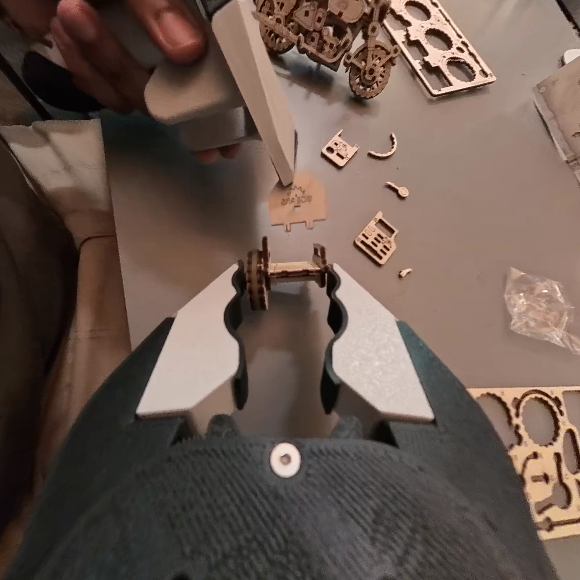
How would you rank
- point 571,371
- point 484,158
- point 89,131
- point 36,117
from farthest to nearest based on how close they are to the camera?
point 36,117 → point 89,131 → point 484,158 → point 571,371

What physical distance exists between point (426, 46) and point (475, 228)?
20.3cm

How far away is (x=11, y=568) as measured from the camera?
0.040 meters

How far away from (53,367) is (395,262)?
0.886ft

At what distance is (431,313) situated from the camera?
0.621 ft

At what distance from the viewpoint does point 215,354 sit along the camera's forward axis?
0.254 feet

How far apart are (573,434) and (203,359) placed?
0.885 ft

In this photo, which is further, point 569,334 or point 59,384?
point 569,334

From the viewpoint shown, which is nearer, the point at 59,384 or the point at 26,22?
the point at 26,22

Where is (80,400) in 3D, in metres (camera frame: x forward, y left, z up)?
(0.184, 0.155, -0.081)

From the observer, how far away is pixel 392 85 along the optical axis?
24.2 centimetres

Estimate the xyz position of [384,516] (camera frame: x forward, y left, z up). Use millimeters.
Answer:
(43, -16, -39)

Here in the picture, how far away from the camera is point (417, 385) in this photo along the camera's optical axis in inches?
2.74

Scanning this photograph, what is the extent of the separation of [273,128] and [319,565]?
0.424ft

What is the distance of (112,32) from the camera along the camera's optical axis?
0.388 ft

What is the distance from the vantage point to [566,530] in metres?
0.167

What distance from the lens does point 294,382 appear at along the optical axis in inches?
6.18

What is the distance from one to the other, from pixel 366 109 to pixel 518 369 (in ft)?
0.818

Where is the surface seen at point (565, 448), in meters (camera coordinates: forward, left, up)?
(0.183, -0.197, -0.113)

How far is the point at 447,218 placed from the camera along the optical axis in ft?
0.706

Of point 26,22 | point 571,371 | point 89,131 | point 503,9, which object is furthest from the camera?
point 503,9

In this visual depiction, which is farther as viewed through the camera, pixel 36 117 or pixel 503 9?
pixel 36 117

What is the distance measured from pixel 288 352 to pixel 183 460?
0.113m
